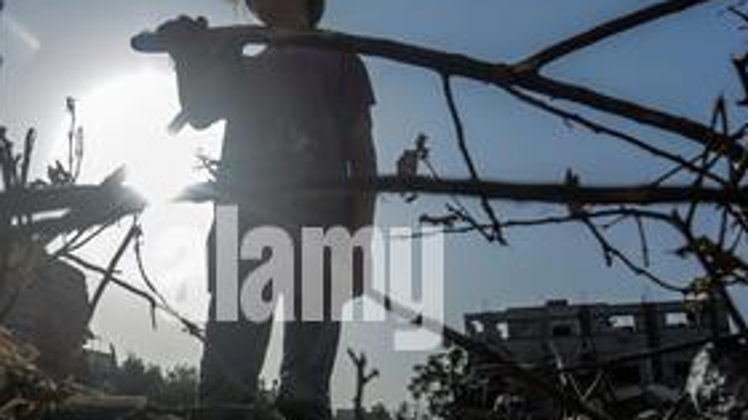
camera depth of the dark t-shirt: 2.5 metres
